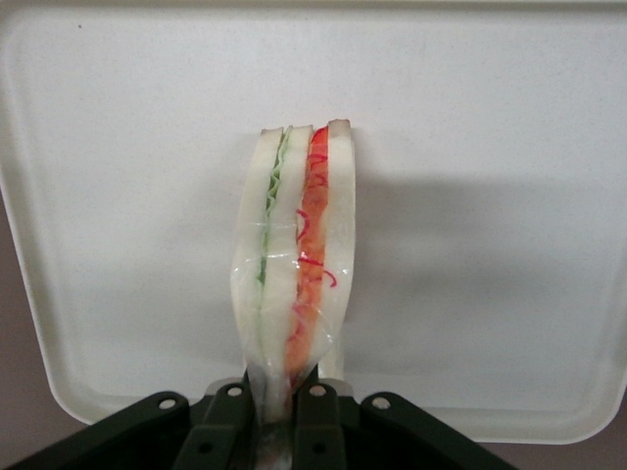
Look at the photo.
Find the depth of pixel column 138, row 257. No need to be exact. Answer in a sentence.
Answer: The depth is 236mm.
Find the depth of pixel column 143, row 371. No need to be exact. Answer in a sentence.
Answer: The depth is 263mm.
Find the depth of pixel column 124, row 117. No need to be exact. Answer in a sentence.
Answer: The depth is 210mm.
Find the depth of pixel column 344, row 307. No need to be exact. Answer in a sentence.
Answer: The depth is 144mm.
